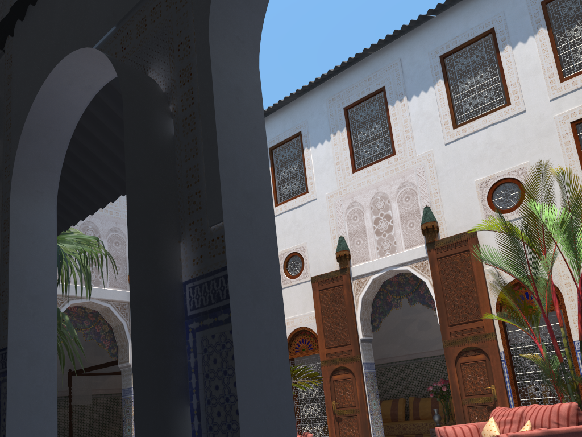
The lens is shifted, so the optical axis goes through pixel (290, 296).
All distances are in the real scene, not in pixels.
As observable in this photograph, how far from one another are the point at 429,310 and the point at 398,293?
210cm

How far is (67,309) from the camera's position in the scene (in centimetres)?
609

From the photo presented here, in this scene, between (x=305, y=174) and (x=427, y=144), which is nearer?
(x=427, y=144)

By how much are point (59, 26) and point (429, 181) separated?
15.6ft

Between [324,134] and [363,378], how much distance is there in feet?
11.2

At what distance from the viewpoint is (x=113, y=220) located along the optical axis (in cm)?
654

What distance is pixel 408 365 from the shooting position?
8.29 meters

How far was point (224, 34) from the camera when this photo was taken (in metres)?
1.04

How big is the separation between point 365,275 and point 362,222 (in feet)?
2.27

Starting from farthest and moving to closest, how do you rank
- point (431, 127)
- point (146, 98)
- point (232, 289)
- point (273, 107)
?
point (273, 107) > point (431, 127) > point (146, 98) > point (232, 289)

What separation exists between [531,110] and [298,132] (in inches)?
126

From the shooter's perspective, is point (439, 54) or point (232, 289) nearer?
point (232, 289)

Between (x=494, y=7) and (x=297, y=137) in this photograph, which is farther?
(x=297, y=137)

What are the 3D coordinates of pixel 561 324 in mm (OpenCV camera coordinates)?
(2307, 229, 4249)

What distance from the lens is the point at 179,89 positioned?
51.4 inches

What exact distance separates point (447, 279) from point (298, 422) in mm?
2854

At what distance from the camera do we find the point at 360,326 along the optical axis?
20.6 ft

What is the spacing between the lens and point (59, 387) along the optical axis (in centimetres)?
830

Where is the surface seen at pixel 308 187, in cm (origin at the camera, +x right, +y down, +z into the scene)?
(25, -155, 704)

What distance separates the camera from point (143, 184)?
1.19 m

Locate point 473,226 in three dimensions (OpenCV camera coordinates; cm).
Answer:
(201, -77, 547)

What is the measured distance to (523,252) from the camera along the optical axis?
4135 mm

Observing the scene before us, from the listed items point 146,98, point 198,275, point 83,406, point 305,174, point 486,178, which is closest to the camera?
point 198,275
